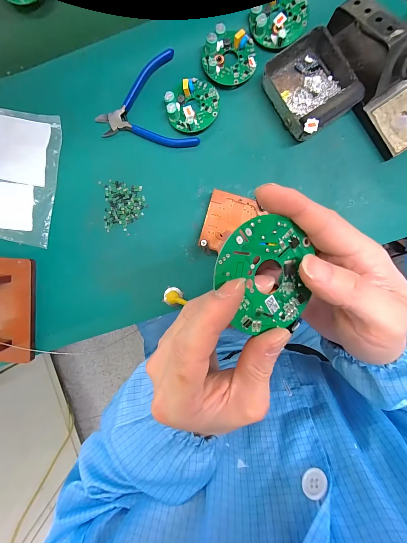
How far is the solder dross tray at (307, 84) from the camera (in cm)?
27.9
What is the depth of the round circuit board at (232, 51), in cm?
28.5
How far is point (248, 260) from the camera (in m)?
0.131
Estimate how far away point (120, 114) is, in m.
0.293
